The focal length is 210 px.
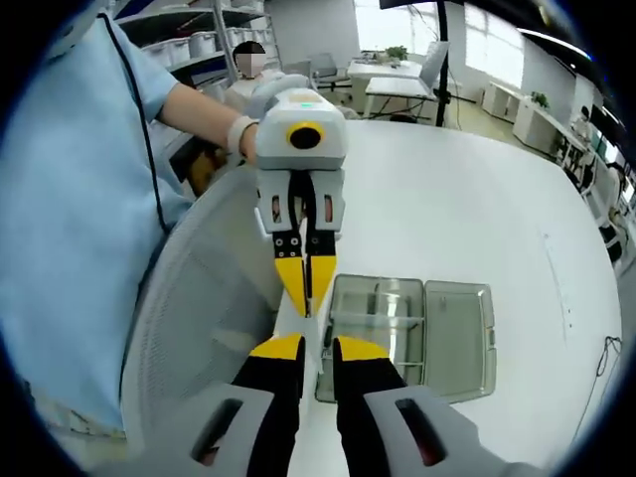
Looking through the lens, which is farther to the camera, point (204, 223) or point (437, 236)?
point (437, 236)

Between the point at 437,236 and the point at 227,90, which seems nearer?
the point at 437,236

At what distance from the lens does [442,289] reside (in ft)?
0.805

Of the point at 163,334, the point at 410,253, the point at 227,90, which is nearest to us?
the point at 163,334

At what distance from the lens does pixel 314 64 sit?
2.660 m

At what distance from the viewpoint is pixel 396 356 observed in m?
0.233

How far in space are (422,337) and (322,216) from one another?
184 mm

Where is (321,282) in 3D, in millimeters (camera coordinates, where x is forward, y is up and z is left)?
(161, -30, -2)

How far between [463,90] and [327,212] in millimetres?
5066

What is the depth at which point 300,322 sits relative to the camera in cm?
28.2

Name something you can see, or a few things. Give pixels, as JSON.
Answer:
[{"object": "mesh chair", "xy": [208, 298]}]

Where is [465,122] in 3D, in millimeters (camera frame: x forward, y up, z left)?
(2248, 1859, -2256)

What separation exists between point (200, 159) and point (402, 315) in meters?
1.809

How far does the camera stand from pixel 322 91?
3161mm

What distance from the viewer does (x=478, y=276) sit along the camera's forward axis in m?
0.273

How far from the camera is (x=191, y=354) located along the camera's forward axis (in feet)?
0.710

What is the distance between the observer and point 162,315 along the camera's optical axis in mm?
190

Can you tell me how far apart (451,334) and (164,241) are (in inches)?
15.09
